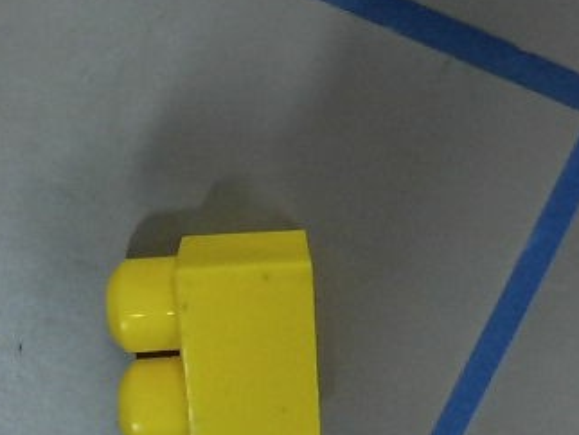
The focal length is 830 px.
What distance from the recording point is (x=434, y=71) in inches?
9.54

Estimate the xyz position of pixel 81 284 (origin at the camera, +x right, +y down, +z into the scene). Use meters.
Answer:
(-0.063, 0.020, 0.256)

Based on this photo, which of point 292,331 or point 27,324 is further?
point 27,324

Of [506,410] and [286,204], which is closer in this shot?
[286,204]

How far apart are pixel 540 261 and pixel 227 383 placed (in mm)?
104

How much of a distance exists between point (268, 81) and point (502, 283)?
0.096m

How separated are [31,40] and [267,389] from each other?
0.118 metres

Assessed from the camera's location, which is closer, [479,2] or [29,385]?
[479,2]

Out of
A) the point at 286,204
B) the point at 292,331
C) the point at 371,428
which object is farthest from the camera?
the point at 371,428

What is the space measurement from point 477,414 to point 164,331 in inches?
4.30

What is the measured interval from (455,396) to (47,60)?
0.536 feet

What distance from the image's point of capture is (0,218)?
249 mm

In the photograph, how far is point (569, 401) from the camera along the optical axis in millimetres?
274

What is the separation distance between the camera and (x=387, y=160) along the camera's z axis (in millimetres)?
249

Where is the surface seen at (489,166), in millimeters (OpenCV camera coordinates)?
(61, -16, 251)

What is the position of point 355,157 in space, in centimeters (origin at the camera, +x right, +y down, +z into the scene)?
(2.0, -1.8, 24.9)

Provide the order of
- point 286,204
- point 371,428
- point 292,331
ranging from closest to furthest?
1. point 292,331
2. point 286,204
3. point 371,428

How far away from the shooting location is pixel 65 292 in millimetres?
256

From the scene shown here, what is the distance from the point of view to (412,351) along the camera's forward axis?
0.266m

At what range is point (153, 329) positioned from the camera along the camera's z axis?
0.232 m

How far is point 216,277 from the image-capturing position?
0.735 ft

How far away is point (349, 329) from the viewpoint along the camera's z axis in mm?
263

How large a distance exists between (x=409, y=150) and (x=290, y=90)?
0.130ft
